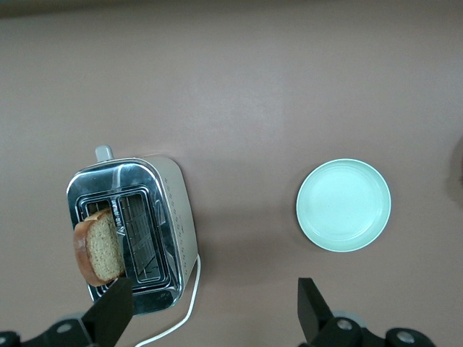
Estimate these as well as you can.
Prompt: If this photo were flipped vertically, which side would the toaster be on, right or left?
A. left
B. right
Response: A. left

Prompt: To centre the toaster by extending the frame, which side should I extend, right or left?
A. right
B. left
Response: B. left

